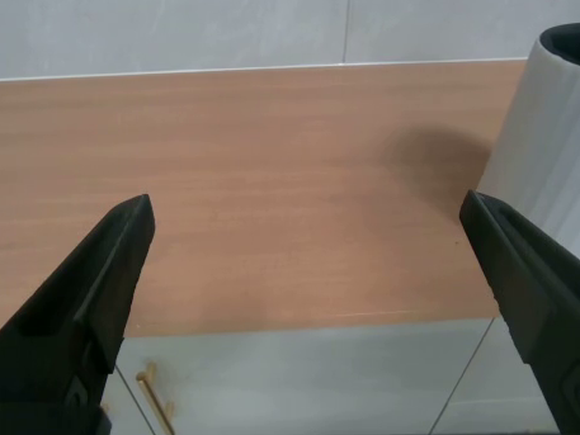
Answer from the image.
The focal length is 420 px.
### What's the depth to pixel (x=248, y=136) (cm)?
62.9 centimeters

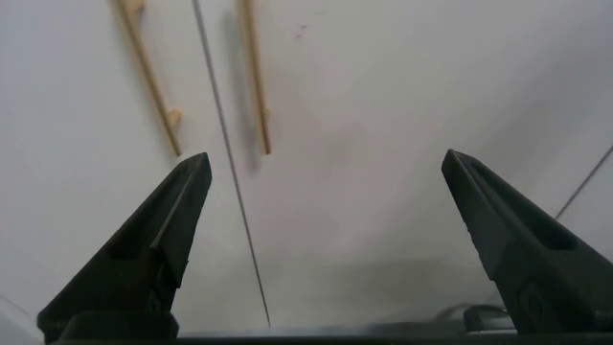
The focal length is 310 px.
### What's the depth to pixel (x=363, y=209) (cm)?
36.9 centimeters

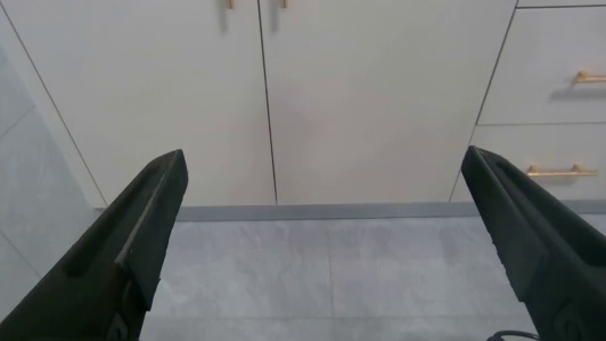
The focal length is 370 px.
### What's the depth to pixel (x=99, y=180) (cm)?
83.3 centimeters

